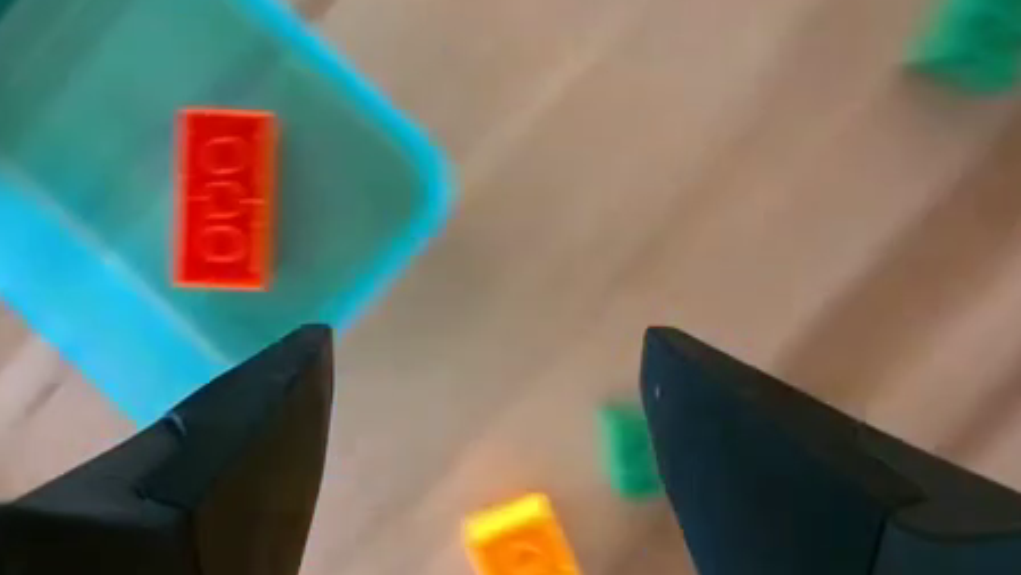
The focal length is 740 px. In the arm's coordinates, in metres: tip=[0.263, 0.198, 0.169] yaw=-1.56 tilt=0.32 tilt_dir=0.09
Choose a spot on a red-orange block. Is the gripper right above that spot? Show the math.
Red-orange block: at (224, 135)
Where the gripper would land: (473, 269)
Error right in the image ~ -0.089 m
Error up in the image ~ 0.050 m
Image right, in the arm's axes = (cos(yaw), sin(yaw)) = (cos(-1.56), sin(-1.56)) = (0.011, -1.000)
Image up, in the arm's axes = (-sin(yaw), cos(yaw)) = (1.000, 0.011)
Move = error right * image right + error up * image up = -0.089 * (0.011, -1.000) + 0.050 * (1.000, 0.011) = (0.049, 0.090) m
Goal = tip + move = (0.263, 0.198) + (0.049, 0.090) = (0.312, 0.288) m
Length of the move = sqrt(0.049**2 + 0.090**2) = 0.102 m
Lined up (within 0.02 m)? 0.102 >= 0.02, so no
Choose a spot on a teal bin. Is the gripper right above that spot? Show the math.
Teal bin: at (42, 14)
Where the gripper would land: (473, 269)
Error right in the image ~ -0.166 m
Error up in the image ~ 0.099 m
Image right, in the arm's axes = (cos(yaw), sin(yaw)) = (cos(-1.56), sin(-1.56)) = (0.011, -1.000)
Image up, in the arm's axes = (-sin(yaw), cos(yaw)) = (1.000, 0.011)
Move = error right * image right + error up * image up = -0.166 * (0.011, -1.000) + 0.099 * (1.000, 0.011) = (0.097, 0.167) m
Goal = tip + move = (0.263, 0.198) + (0.097, 0.167) = (0.360, 0.365) m
Length of the move = sqrt(0.097**2 + 0.167**2) = 0.193 m
Lined up (within 0.02 m)? 0.193 >= 0.02, so no
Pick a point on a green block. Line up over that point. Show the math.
Green block: at (627, 455)
Where the gripper would land: (473, 269)
Error right in the image ~ 0.061 m
Error up in the image ~ -0.074 m
Image right, in the arm's axes = (cos(yaw), sin(yaw)) = (cos(-1.56), sin(-1.56)) = (0.011, -1.000)
Image up, in the arm's axes = (-sin(yaw), cos(yaw)) = (1.000, 0.011)
Move = error right * image right + error up * image up = 0.061 * (0.011, -1.000) + (-0.074) * (1.000, 0.011) = (-0.073, -0.062) m
Goal = tip + move = (0.263, 0.198) + (-0.073, -0.062) = (0.190, 0.136) m
Length of the move = sqrt((-0.073)**2 + (-0.062)**2) = 0.096 m
Already lined up (within 0.02 m)? 0.096 >= 0.02, so no
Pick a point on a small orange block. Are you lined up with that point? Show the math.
Small orange block: at (523, 557)
Where the gripper would land: (473, 269)
Error right in the image ~ 0.019 m
Error up in the image ~ -0.109 m
Image right, in the arm's axes = (cos(yaw), sin(yaw)) = (cos(-1.56), sin(-1.56)) = (0.011, -1.000)
Image up, in the arm's axes = (-sin(yaw), cos(yaw)) = (1.000, 0.011)
Move = error right * image right + error up * image up = 0.019 * (0.011, -1.000) + (-0.109) * (1.000, 0.011) = (-0.109, -0.020) m
Goal = tip + move = (0.263, 0.198) + (-0.109, -0.020) = (0.154, 0.178) m
Length of the move = sqrt((-0.109)**2 + (-0.020)**2) = 0.111 m
Lined up (within 0.02 m)? 0.111 >= 0.02, so no
